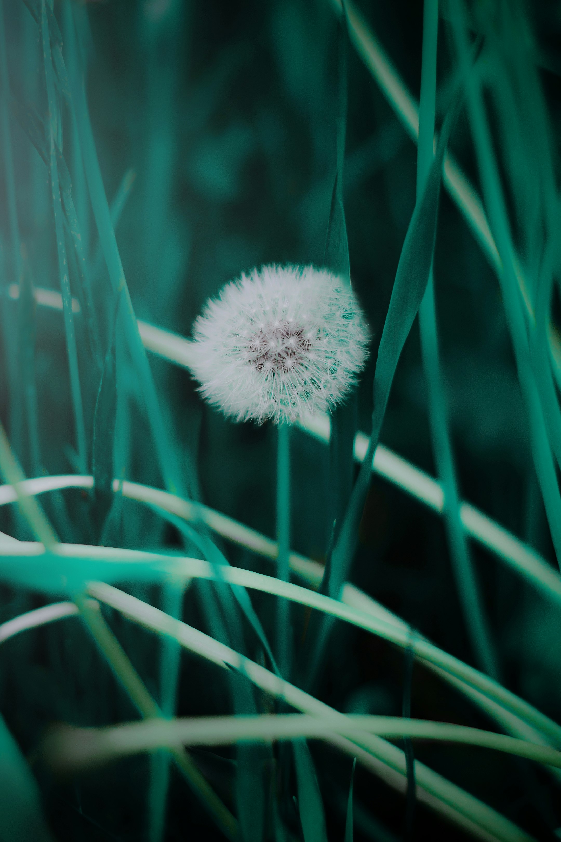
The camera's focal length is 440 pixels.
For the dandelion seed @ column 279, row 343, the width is 4.5 centimeters.
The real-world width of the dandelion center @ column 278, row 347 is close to 1.7 centimeters.
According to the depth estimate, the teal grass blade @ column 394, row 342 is 10.3 centimeters from the camera.
